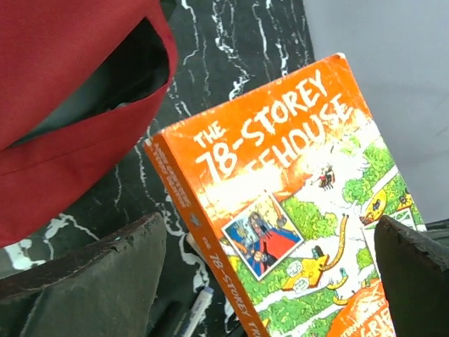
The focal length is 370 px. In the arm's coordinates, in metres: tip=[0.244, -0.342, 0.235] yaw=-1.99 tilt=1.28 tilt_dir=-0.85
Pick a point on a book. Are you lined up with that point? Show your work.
Book: at (277, 169)
Where the gripper would land, going straight down: (37, 232)
Offset right in the picture ≈ 0.056 m
Offset up in the picture ≈ 0.036 m
Picture right, in the arm's axes = (cos(yaw), sin(yaw)) = (cos(-1.99), sin(-1.99)) = (-0.407, -0.913)
Picture up, in the arm's axes = (-sin(yaw), cos(yaw)) = (0.913, -0.407)
Move = offset right * picture right + offset up * picture up = 0.056 * (-0.407, -0.913) + 0.036 * (0.913, -0.407) = (0.010, -0.066) m
Goal = tip + move = (0.244, -0.342) + (0.010, -0.066) = (0.254, -0.408) m
Distance to move = sqrt(0.010^2 + (-0.066)^2) = 0.067 m
Lined up (within 0.02 m)? 0.067 >= 0.02, so no
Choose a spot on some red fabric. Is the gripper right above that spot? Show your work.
Red fabric: at (23, 30)
Where the gripper would land, going straight down: (37, 232)
Offset right in the picture ≈ -0.050 m
Offset up in the picture ≈ 0.115 m
Picture right, in the arm's axes = (cos(yaw), sin(yaw)) = (cos(-1.99), sin(-1.99)) = (-0.407, -0.913)
Picture up, in the arm's axes = (-sin(yaw), cos(yaw)) = (0.913, -0.407)
Move = offset right * picture right + offset up * picture up = -0.050 * (-0.407, -0.913) + 0.115 * (0.913, -0.407) = (0.125, -0.001) m
Goal = tip + move = (0.244, -0.342) + (0.125, -0.001) = (0.369, -0.343) m
Distance to move = sqrt(0.125^2 + (-0.001)^2) = 0.125 m
Lined up (within 0.02 m)? 0.125 >= 0.02, so no
